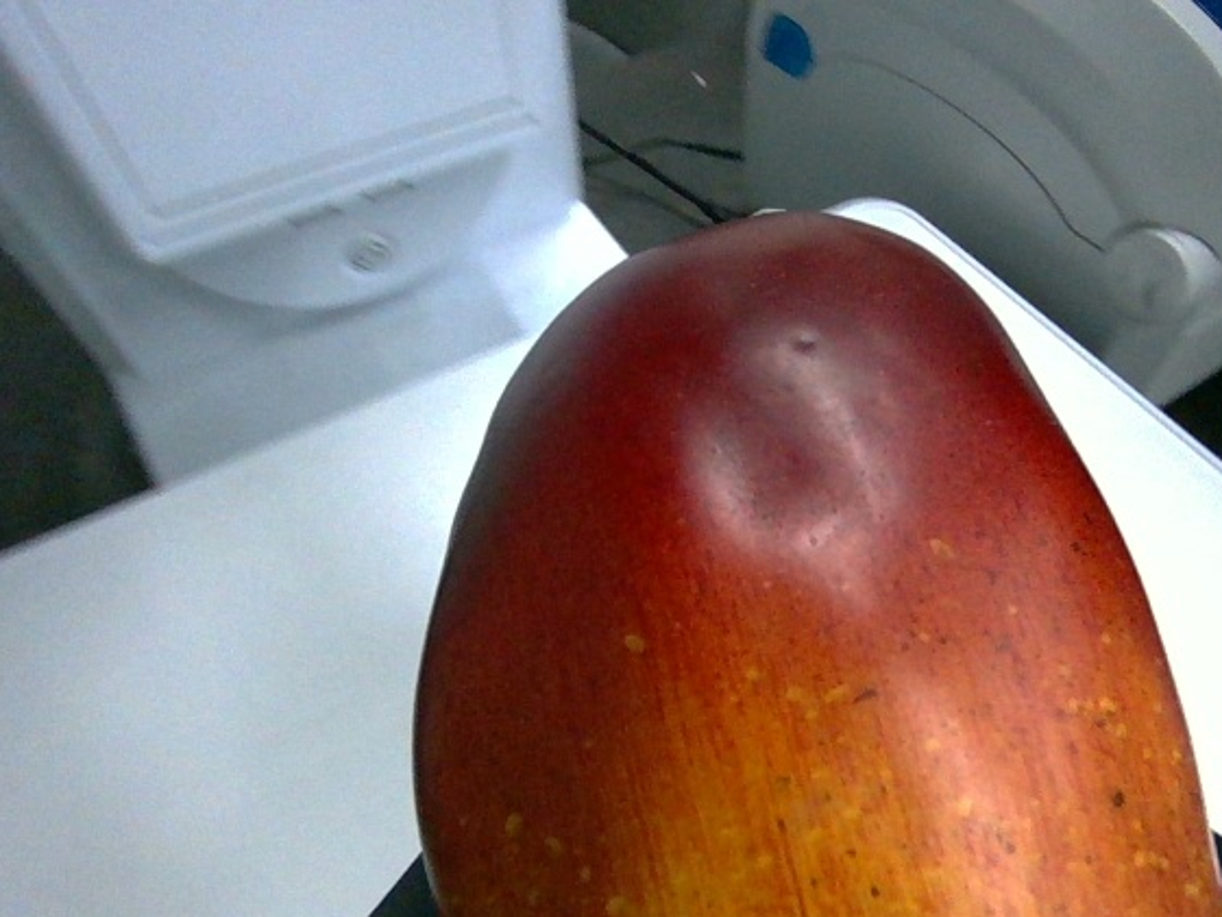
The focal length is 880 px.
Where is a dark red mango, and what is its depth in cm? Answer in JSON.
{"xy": [817, 678], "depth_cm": 6.0}
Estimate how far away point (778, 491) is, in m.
0.064
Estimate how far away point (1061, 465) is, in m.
0.070
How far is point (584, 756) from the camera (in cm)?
6.1
